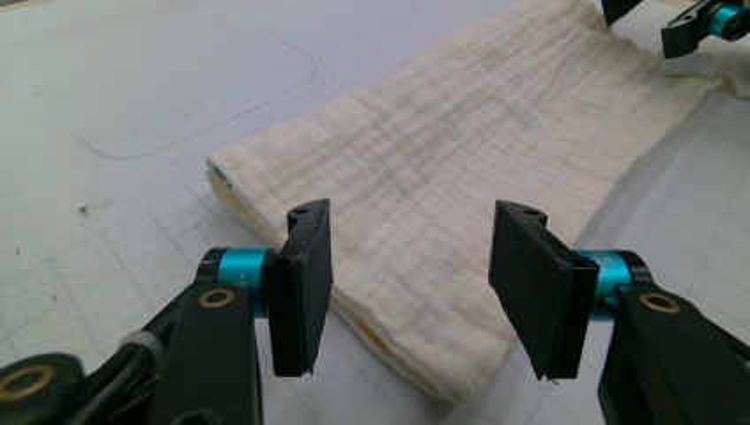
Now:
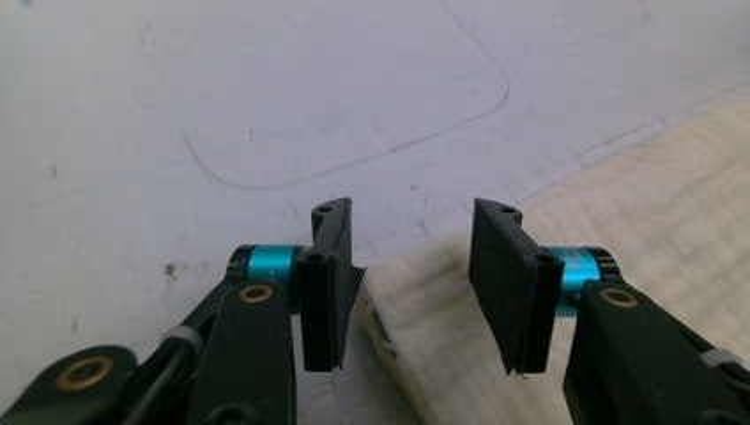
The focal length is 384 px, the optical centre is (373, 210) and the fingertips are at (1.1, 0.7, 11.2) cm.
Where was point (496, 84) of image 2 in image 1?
[307, 67]
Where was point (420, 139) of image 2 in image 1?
[255, 107]
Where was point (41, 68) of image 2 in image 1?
out of view
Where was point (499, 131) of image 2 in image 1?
[311, 92]
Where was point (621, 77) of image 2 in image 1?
[398, 47]
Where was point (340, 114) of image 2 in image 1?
[196, 105]
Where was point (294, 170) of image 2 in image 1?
[166, 141]
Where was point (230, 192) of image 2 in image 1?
[121, 162]
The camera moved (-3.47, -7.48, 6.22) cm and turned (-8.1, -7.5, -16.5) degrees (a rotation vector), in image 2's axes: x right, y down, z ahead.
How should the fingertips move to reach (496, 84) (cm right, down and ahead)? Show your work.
In image 1: (307, 67)
Lens distortion: small
Without the rotation = (307, 67) rotated by (8.1, 7.5, 16.5) degrees = (408, -3)
Parallax in x = 408 - 496 = -88 px
Pixels from centre = 408 - 373 = 35 px
Depth = (focal length × move right - pixels from centre × move ahead) / parallax = (384 × (-3.47) - 35 × 6.22) / (-88) = (-1332.48 - 217.7) / (-88) = -1550.18 / (-88) = 17.6 cm
Right of the camera = (x - centre x) × depth / focal length = (496 - 373) × 17.6 / 384 = 5.6 cm
Down from the camera = (y - centre y) × depth / focal length = (84 - 210) × 17.6 / 384 = -5.8 cm
Offset = (right, down, depth) - fingertips = (5.6, -5.8, 17.6) - (1.1, 0.7, 11.2) = (4.5, -6.5, 6.4) cm
Would the fingertips close on that exact spot? no
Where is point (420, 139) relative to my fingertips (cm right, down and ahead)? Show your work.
In image 1: (255, 107)
Lens distortion: small
Without the rotation = (255, 107) rotated by (8.1, 7.5, 16.5) degrees = (345, 27)
Parallax in y = 27 - 139 = -112 px
Pixels from centre = 27 - 210 = -183 px
Depth = (focal length × move down - pixels from centre × move ahead) / parallax = (384 × (-7.48) - (-183) × 6.22) / (-112) = (-2872.32 - (-1138.26)) / (-112) = -1734.06 / (-112) = 15.5 cm
Right of the camera = (x - centre x) × depth / focal length = (420 - 373) × 15.5 / 384 = 1.9 cm
Down from the camera = (y - centre y) × depth / focal length = (139 - 210) × 15.5 / 384 = -2.9 cm
Offset = (right, down, depth) - fingertips = (1.9, -2.9, 15.5) - (1.1, 0.7, 11.2) = (0.8, -3.6, 4.3) cm
Would the fingertips close on that exact spot? no
